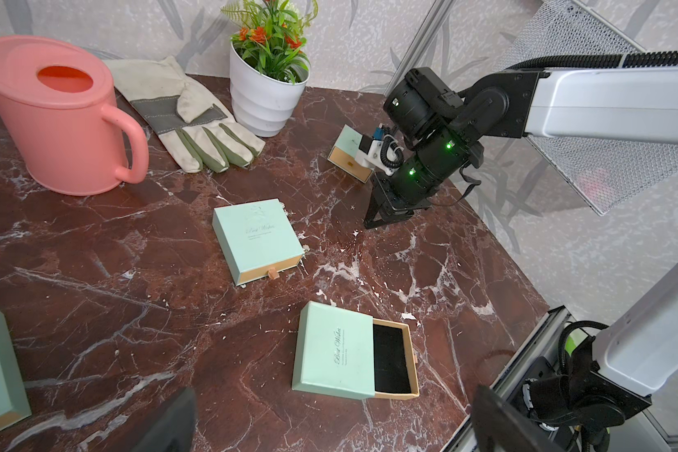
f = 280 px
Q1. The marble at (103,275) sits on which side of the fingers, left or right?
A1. left

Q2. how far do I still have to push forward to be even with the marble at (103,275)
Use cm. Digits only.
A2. 19

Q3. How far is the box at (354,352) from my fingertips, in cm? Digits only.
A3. 25

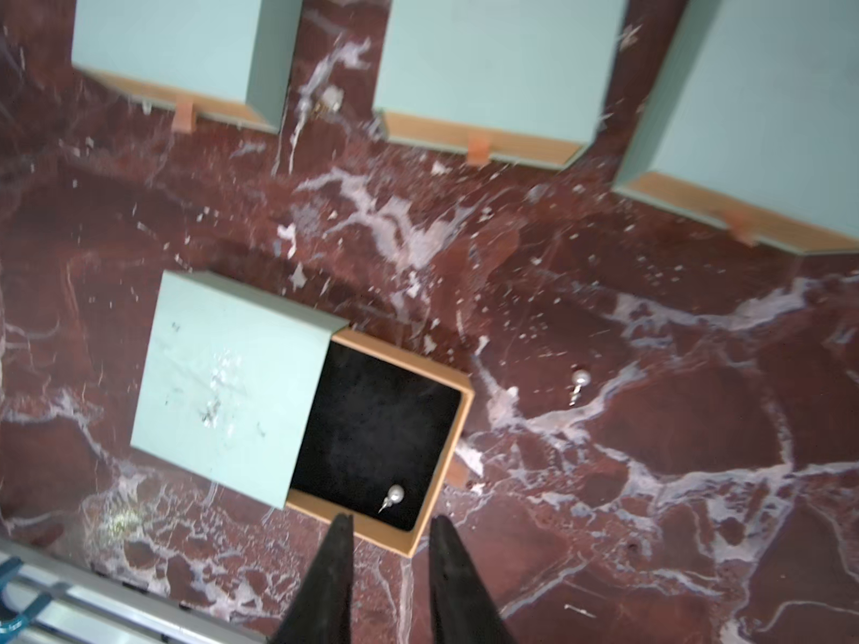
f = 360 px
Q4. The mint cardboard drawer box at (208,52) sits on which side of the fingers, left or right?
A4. left

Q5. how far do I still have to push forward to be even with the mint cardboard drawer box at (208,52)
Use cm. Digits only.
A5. 13

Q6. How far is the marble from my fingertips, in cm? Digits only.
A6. 19

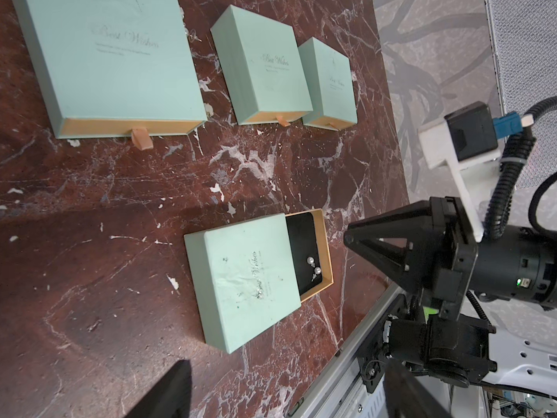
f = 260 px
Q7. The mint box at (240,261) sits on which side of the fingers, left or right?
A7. left

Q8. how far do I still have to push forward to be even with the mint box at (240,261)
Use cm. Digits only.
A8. 12

